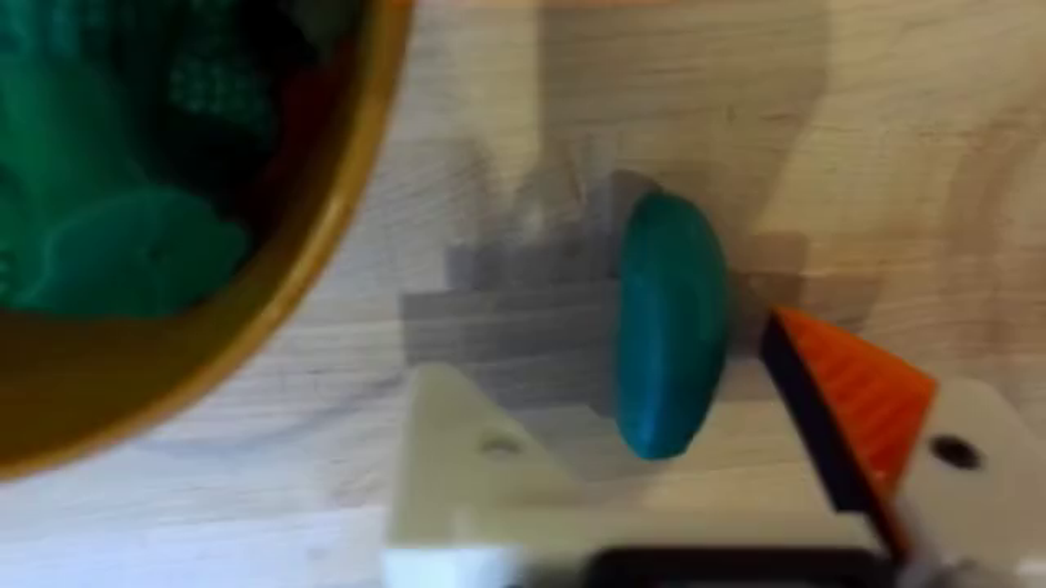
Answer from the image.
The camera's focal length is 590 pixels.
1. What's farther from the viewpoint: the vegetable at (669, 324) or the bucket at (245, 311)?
vegetable
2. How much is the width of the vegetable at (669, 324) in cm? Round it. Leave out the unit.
3
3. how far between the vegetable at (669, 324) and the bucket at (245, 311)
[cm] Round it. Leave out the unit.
11
